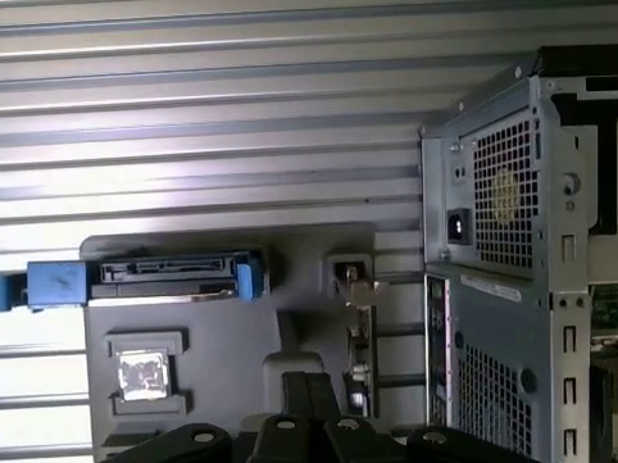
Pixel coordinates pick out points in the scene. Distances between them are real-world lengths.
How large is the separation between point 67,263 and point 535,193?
0.21m

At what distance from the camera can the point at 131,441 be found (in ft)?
1.15

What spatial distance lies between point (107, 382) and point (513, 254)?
0.29 metres

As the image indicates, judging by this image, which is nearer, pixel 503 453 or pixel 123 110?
pixel 503 453

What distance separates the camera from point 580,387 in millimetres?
218

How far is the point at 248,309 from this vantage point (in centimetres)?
36.8

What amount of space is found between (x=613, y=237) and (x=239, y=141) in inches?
9.58

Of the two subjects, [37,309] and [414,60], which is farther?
[414,60]

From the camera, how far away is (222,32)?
0.37 meters

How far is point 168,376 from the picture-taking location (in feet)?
1.16

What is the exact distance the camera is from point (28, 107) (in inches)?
14.24

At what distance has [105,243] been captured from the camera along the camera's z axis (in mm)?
365

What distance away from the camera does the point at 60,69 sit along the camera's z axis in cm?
36.3

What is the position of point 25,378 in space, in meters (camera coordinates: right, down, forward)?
(-0.215, 0.112, 0.363)

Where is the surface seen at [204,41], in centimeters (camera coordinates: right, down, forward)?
(-7.7, -13.9, 37.1)

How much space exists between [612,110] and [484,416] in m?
0.17

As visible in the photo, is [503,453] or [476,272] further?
[476,272]

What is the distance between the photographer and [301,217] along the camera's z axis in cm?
37.9

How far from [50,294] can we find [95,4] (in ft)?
0.82

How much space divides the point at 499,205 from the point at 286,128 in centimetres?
16.2

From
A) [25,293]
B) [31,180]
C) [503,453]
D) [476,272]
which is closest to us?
[503,453]

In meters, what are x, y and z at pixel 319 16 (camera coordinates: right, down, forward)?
(0.007, -0.158, 0.378)

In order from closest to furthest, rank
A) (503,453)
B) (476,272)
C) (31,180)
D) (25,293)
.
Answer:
(503,453)
(25,293)
(476,272)
(31,180)
